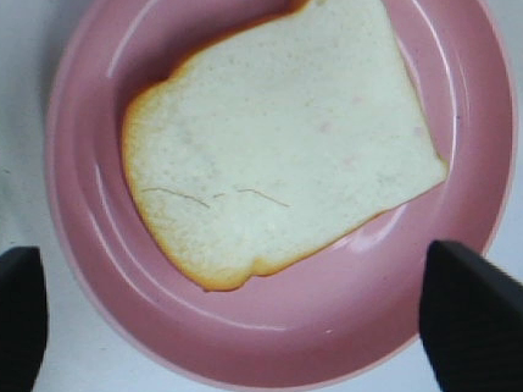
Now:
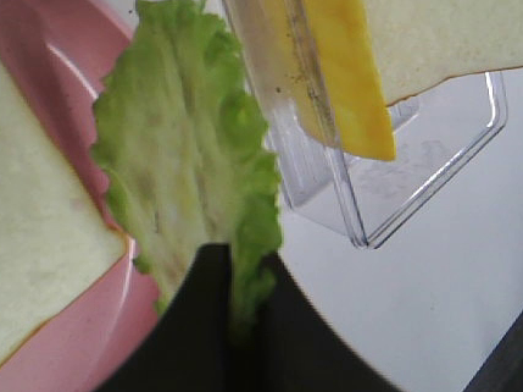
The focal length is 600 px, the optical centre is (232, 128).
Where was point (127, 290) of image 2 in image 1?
[439, 209]
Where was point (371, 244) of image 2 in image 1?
out of view
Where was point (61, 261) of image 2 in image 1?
[400, 171]
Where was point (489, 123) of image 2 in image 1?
out of view
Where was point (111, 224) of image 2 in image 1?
[439, 153]
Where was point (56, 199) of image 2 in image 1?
[405, 123]
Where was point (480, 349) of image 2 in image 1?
out of view
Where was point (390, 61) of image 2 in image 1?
out of view
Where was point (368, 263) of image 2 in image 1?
out of view
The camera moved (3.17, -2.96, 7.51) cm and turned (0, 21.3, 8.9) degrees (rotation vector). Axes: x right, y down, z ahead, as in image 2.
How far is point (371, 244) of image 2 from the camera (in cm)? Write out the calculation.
Same point in image 1: out of view, so can't triangulate
Estimated depth ≈ 27.0 cm
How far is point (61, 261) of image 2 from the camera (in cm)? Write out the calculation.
Same point in image 1: (400, 171)
Lens distortion: small
Corrected for the turn = (400, 171) rotated by (0, -21.3, -8.9) degrees = (178, 161)
Shift in x = 178 - 61 = 117 px
Pixels from centre = 178 - 232 = -54 px
Depth = (focal length × move right - pixels from centre × move ahead) / shift = (600 × 3.17 - (-54) × 7.51) / 117 = (1902 - (-405.54)) / 117 = 2307.54 / 117 = 19.7 cm
